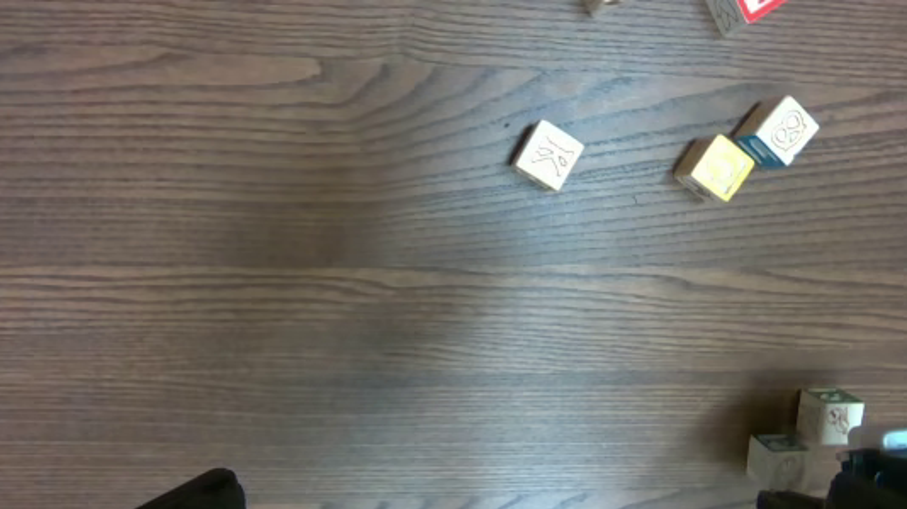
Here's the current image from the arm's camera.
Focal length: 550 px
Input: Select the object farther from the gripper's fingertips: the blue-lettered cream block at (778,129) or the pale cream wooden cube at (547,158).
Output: The blue-lettered cream block.
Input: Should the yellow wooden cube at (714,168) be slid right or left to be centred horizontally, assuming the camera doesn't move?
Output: Left.
